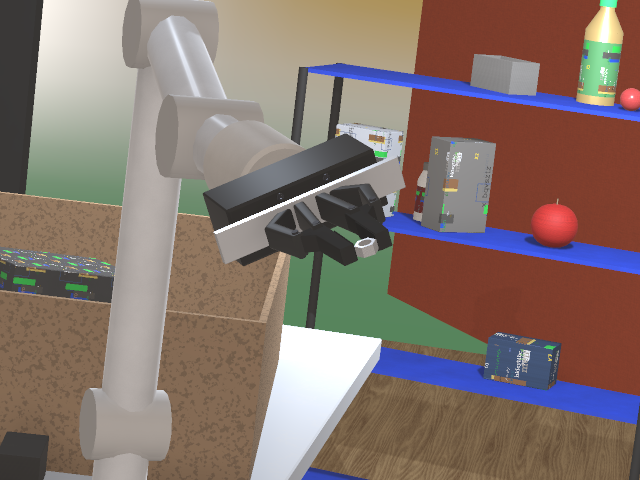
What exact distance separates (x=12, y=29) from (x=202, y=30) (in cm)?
330.1

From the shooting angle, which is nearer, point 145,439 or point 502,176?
point 145,439

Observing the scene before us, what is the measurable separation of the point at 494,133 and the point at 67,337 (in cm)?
489.2

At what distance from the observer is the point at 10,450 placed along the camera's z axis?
201.7 cm

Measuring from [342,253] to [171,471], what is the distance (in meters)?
0.799

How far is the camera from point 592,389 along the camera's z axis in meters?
3.961

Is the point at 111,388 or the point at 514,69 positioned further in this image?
the point at 514,69

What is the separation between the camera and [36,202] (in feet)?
8.737

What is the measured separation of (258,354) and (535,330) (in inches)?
181.01

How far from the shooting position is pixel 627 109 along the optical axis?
3782mm

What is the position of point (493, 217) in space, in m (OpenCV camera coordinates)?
(0.548, -0.071, 6.877)

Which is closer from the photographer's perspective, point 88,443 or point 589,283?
point 88,443

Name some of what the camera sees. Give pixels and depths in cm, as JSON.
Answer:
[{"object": "nut", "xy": [366, 247], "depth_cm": 134.4}]

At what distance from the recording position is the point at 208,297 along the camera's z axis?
2.675m

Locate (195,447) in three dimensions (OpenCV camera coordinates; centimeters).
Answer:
(-12.0, 20.0, 209.5)

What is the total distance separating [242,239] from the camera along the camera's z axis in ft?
4.635

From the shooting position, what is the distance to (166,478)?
2.101 meters

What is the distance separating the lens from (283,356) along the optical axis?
8.933ft
